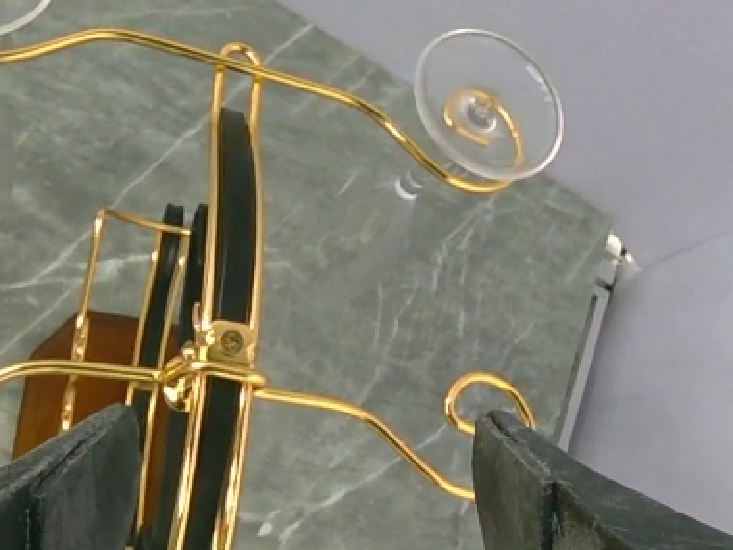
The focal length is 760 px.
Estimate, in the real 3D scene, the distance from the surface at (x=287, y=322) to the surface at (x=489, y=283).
183 millimetres
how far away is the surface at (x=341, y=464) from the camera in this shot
532 millimetres
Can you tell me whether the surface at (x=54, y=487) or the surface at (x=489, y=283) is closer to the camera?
The surface at (x=54, y=487)
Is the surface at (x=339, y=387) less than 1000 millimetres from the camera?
Yes
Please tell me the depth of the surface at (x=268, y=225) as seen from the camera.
567 millimetres
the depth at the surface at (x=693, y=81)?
552 millimetres
